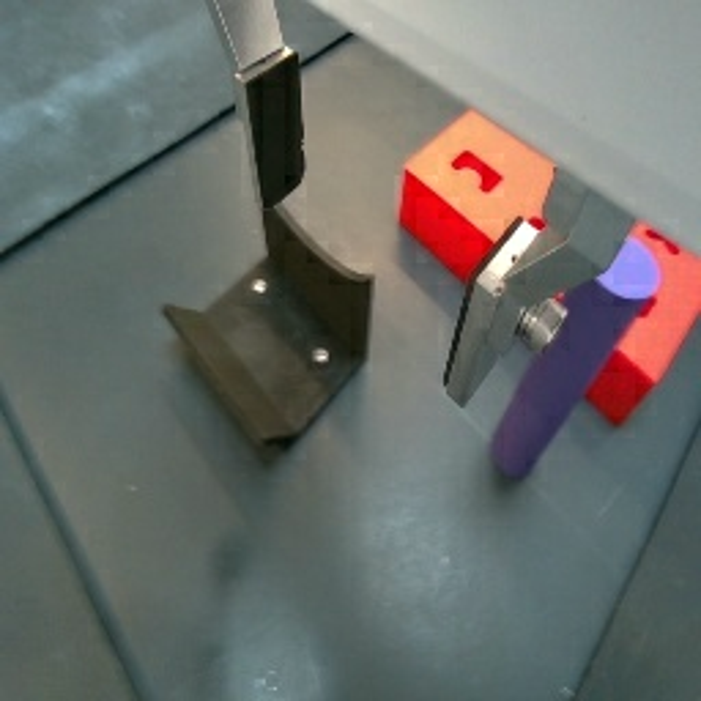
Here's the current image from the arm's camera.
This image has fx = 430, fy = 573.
**Question:** From the point at x=69, y=546, how far is the point at x=132, y=231 (centimetres)? A rough figure will do.
**Answer:** roughly 22 cm

**Question:** Please report the distance between the lens and the point at x=381, y=365. (Unit: centimetres) A rough figure will do.
**Answer:** roughly 35 cm

**Question:** how about the point at x=69, y=546, is it farther than 60 cm from the camera
(yes/no)
**Answer:** no

**Question:** What depth would a depth sensor at the camera report for the point at x=417, y=206 (centimetres)? A rough figure will do.
**Answer:** roughly 39 cm

**Question:** distance camera the point at x=568, y=631
(Unit: centimetres) A rough figure will do.
**Answer:** roughly 26 cm

**Question:** closer to camera: the point at x=132, y=231 or the point at x=31, y=480?
**Answer:** the point at x=31, y=480

**Question:** What's the distance to the point at x=633, y=573 from the camera position (centimetres)? A rough figure will do.
**Answer:** roughly 27 cm

